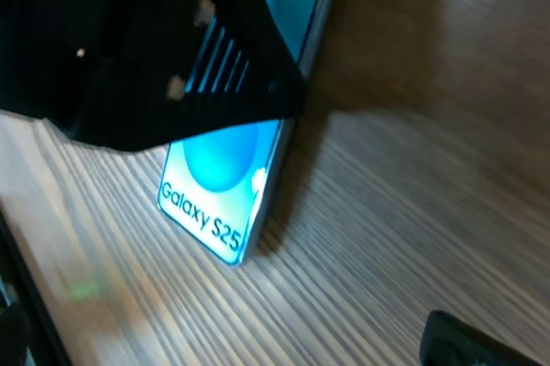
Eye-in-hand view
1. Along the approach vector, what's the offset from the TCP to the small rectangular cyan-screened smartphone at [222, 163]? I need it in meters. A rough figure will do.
0.10 m
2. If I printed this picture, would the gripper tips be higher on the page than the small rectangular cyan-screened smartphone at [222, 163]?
no
